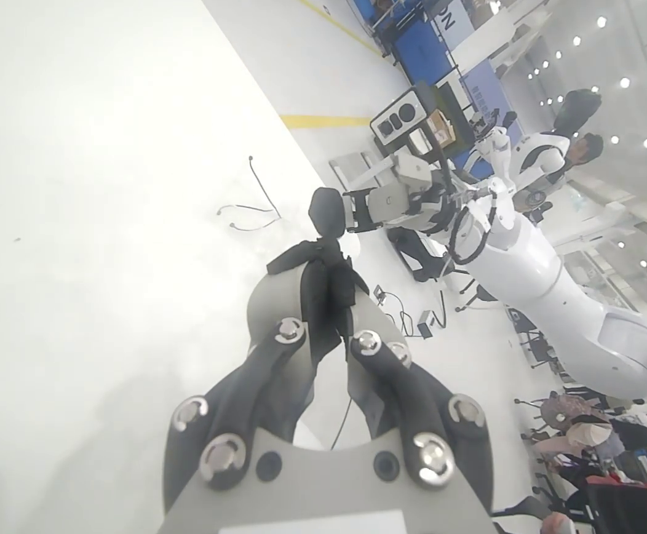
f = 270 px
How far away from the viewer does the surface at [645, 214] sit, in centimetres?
429.9 centimetres
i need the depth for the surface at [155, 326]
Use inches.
9.8 inches
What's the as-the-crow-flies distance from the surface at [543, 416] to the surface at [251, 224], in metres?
3.911 metres
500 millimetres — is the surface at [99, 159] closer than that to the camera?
yes
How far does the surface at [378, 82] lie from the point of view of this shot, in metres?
4.027 metres
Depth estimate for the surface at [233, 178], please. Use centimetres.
39.2 centimetres
